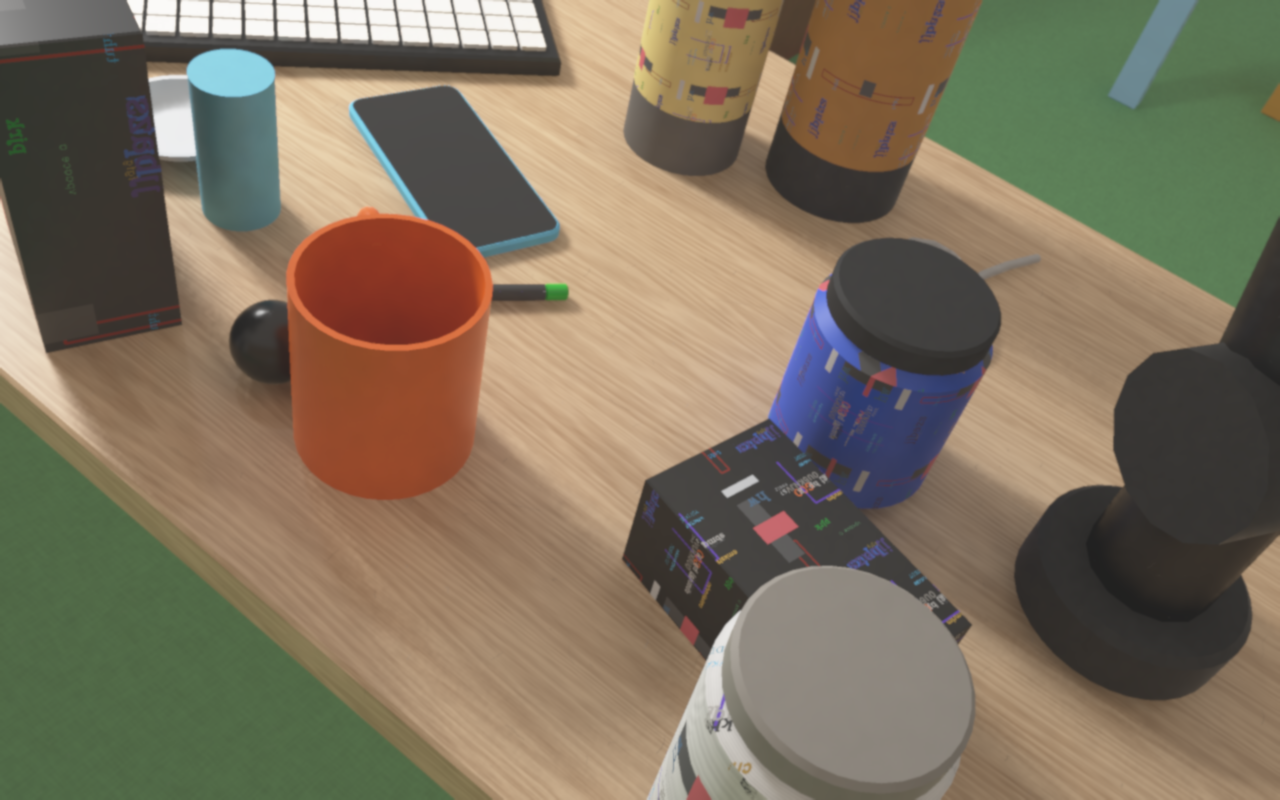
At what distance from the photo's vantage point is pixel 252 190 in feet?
2.024

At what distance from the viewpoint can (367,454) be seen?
0.509 m

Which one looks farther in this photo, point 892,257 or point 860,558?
point 892,257

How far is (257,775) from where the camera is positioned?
1202mm

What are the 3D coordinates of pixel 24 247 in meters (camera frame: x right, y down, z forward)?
(-0.263, -0.065, 0.508)

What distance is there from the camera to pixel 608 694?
48.8 cm

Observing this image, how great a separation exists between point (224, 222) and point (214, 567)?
21.0 cm

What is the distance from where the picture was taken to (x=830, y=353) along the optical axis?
1.722 feet

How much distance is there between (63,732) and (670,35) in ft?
3.144

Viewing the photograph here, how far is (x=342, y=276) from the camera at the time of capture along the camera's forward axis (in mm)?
529

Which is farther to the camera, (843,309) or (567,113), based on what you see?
(567,113)

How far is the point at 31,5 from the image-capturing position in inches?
18.22

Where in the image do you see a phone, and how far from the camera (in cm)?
(453, 168), 68.9 cm

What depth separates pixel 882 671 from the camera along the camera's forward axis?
34.3cm

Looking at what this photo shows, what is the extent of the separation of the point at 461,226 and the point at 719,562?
10.94 inches

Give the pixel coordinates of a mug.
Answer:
[379, 391]

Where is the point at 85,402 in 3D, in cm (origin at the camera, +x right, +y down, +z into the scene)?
(-25.2, 0.1, 53.9)

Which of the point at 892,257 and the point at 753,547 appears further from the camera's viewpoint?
the point at 892,257

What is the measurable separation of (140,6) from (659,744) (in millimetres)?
551
